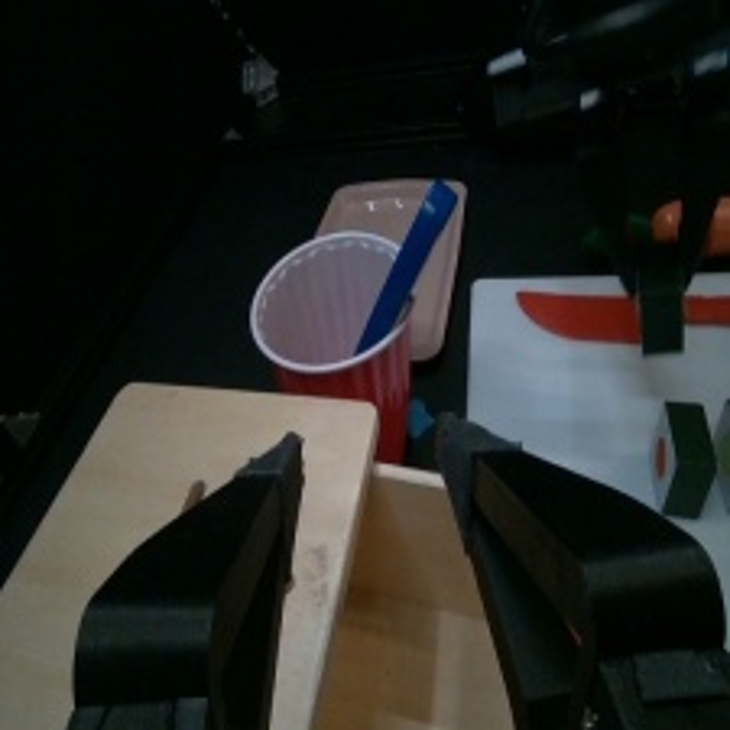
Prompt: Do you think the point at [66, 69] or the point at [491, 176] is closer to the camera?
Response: point at [66, 69]

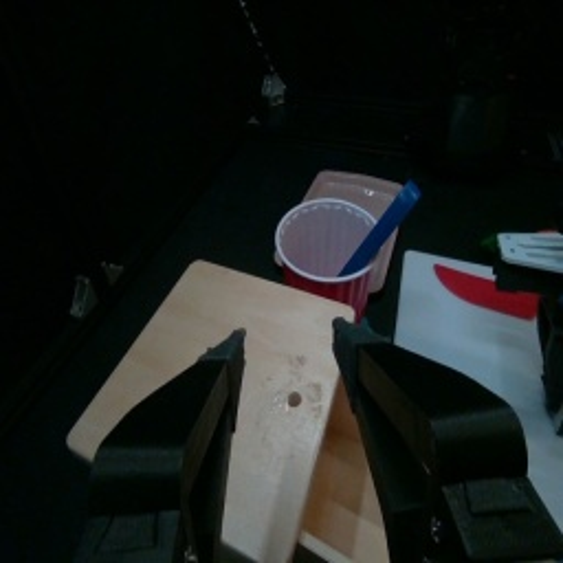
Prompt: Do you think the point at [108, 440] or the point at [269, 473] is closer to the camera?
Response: point at [108, 440]

